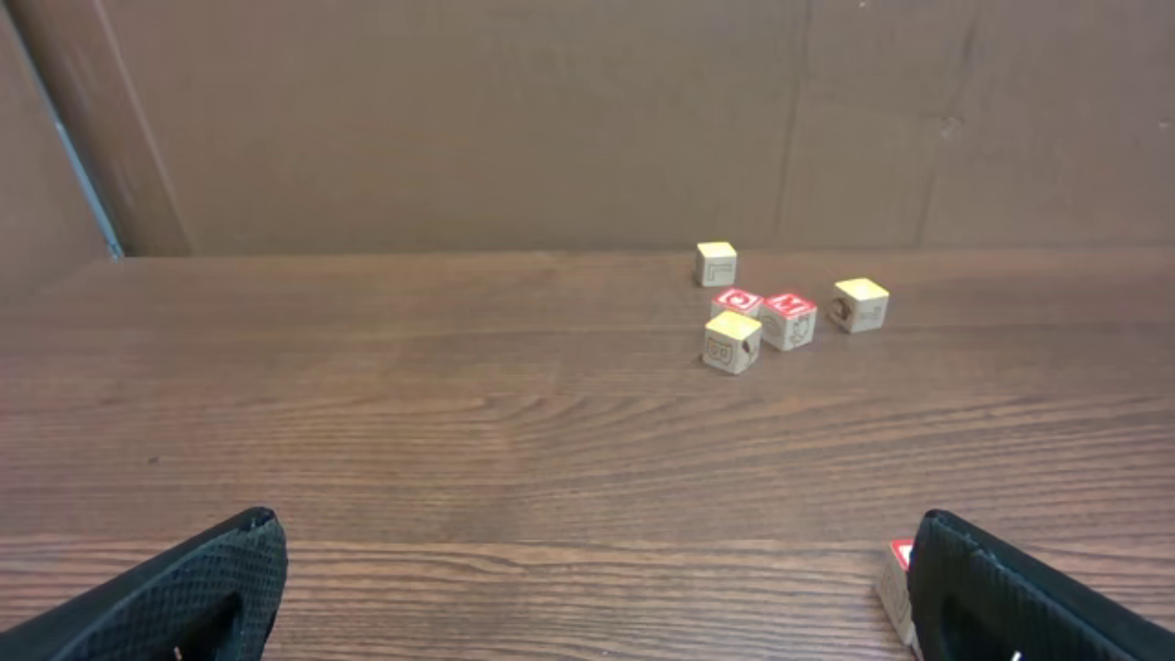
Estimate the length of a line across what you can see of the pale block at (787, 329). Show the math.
Actual size ≈ 4.1 cm
Opposite edges: (787, 294), (787, 349)
Apparent size = 349 − 294 = 55 px
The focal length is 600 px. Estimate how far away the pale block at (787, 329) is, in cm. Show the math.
Depth = focal length × actual size / apparent size = 600 × 4.1 / 55 = 44.7 cm
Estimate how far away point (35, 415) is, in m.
0.40
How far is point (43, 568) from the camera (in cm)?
29.2
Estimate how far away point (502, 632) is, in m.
0.26
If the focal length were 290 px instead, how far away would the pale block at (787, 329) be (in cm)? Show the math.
Depth = focal length × actual size / apparent size = 290 × 4.1 / 55 = 21.6 cm
